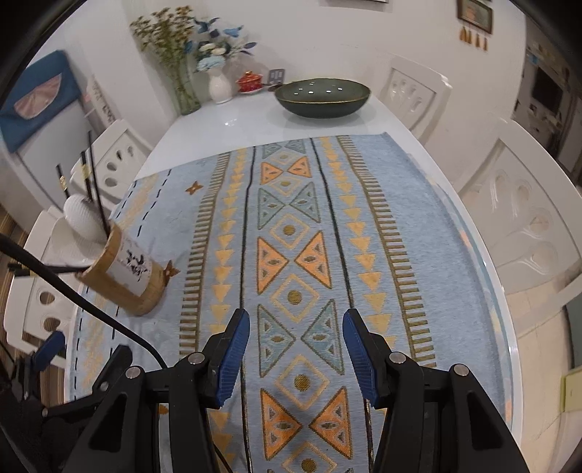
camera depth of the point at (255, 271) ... 29.6 cm
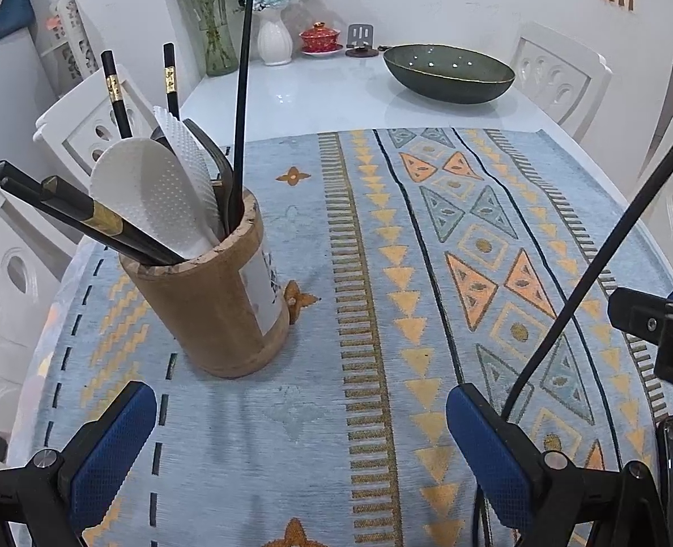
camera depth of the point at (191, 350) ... 22.7 cm
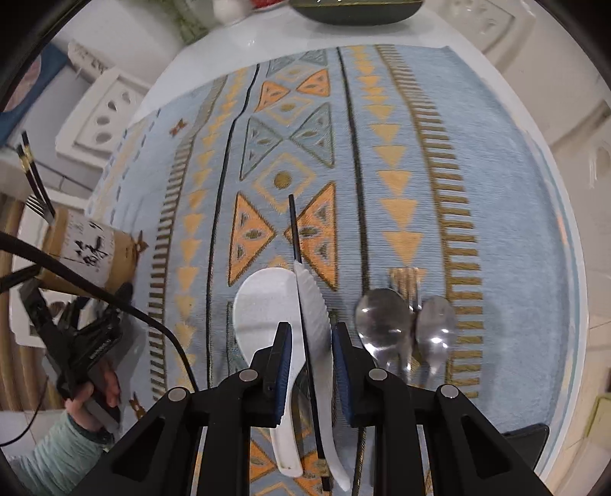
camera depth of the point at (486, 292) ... 13.8 cm
